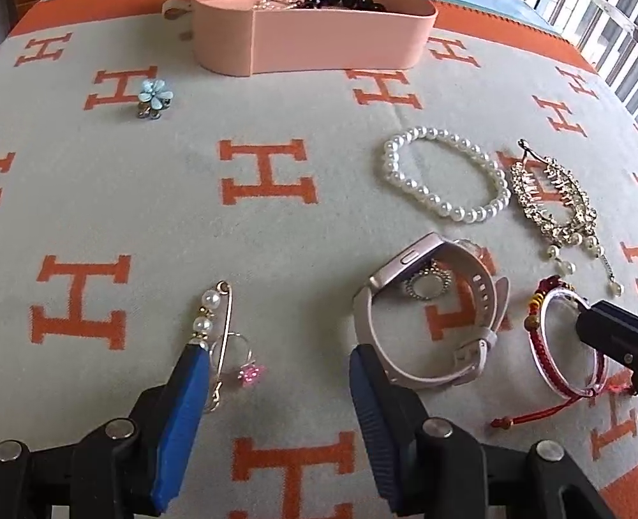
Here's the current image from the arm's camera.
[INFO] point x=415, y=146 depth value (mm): 221
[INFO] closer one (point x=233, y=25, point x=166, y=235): point x=166, y=235
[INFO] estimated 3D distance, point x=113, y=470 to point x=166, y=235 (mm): 123
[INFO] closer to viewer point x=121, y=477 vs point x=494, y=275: point x=121, y=477
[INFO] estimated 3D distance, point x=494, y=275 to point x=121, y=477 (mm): 181
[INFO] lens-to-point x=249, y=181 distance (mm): 189
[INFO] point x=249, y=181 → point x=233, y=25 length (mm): 100
